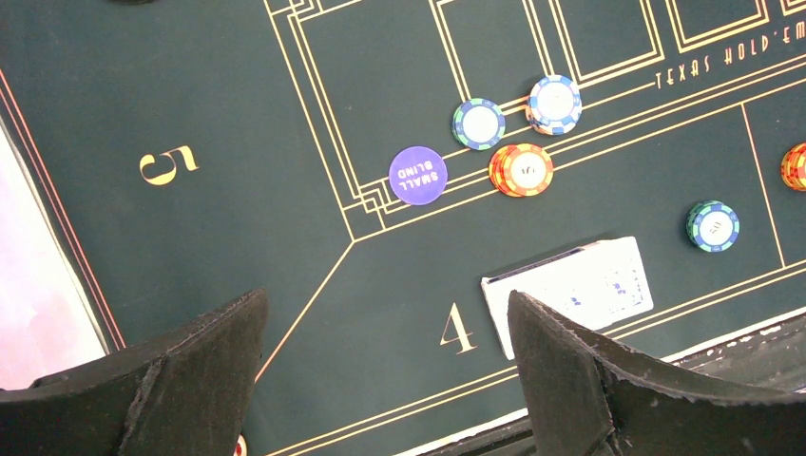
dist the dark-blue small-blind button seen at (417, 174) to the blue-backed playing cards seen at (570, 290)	16cm
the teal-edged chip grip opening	4cm
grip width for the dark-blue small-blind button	5cm
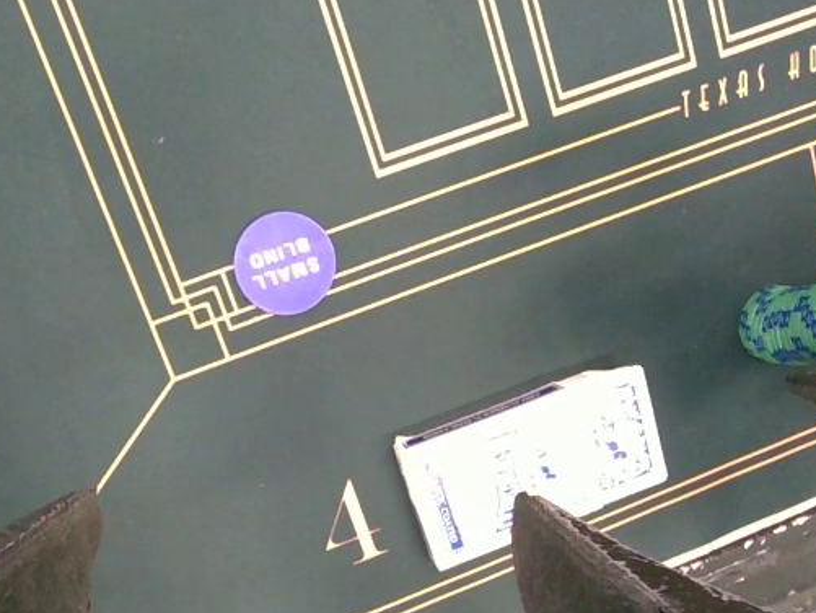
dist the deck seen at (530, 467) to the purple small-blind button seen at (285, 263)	15cm
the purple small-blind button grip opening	5cm
